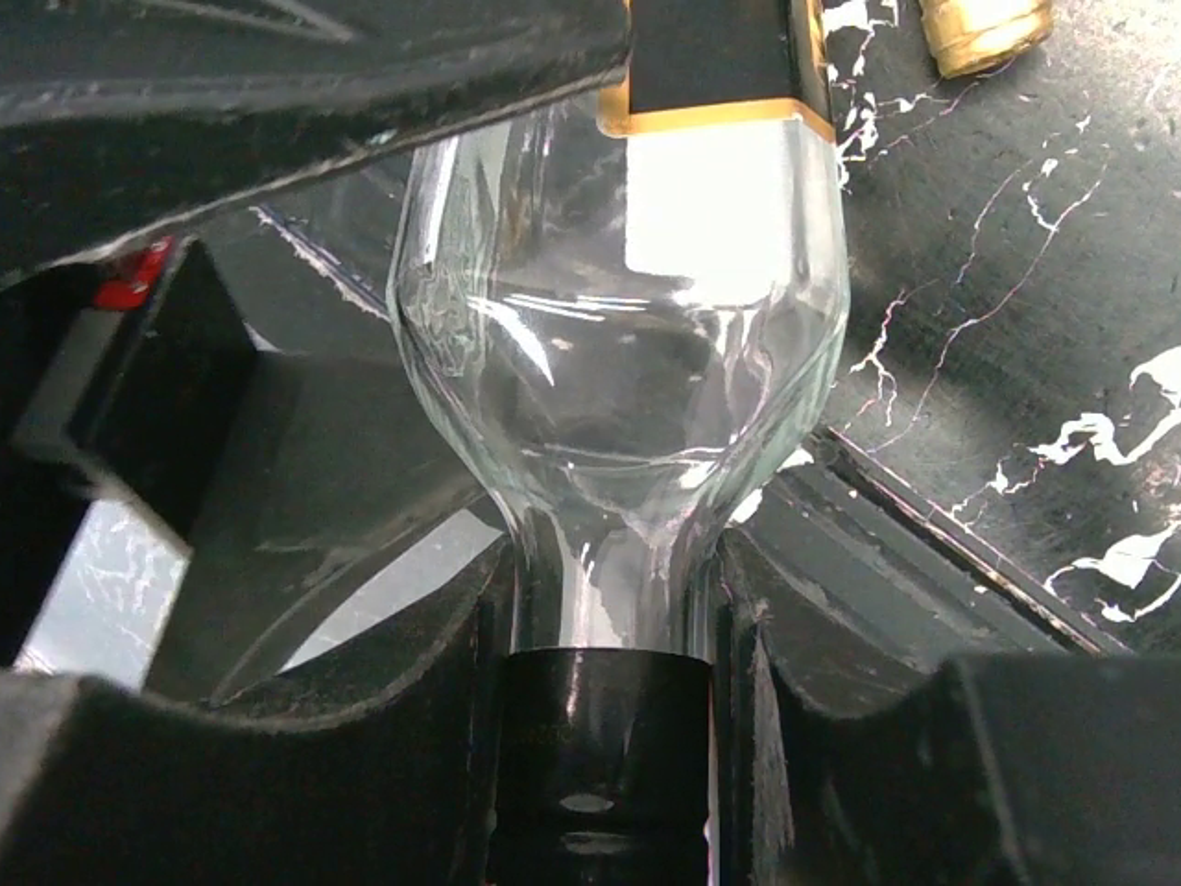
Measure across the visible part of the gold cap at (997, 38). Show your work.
True size ≈ 2.8 cm
Edges: (927, 38), (1043, 38)
Apparent size = 1043 - 927 = 116 px
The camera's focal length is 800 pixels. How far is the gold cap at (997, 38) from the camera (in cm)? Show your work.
Depth = focal length * true size / apparent size = 800 * 2.8 / 116 = 19.3 cm
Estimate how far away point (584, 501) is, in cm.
11.0
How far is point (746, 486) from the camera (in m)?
0.118
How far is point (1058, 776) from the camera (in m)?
0.032
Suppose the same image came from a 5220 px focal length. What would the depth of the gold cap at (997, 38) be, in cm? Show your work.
Depth = focal length * true size / apparent size = 5220 * 2.8 / 116 = 126.0 cm
